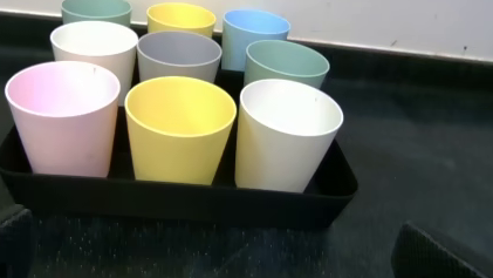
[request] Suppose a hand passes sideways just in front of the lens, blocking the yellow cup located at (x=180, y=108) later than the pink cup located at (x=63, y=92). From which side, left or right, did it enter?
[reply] Left
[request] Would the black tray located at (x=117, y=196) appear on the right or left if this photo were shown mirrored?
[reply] Right
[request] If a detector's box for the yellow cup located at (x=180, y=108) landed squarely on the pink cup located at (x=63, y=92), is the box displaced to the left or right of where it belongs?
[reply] Left
